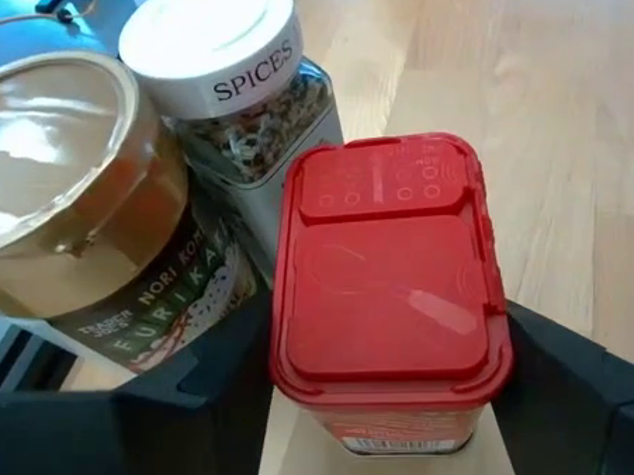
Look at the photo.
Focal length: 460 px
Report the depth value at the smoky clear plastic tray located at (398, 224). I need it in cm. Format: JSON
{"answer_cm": null}
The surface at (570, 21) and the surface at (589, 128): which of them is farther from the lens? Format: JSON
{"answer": "surface at (570, 21)"}
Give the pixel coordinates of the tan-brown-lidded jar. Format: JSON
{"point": [11, 158]}
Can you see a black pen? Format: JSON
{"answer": false}
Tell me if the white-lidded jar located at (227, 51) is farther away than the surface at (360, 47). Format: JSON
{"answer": false}
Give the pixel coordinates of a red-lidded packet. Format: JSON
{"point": [390, 284]}
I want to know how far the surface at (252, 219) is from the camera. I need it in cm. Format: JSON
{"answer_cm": 13.5}
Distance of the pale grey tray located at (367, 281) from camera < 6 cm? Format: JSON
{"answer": null}
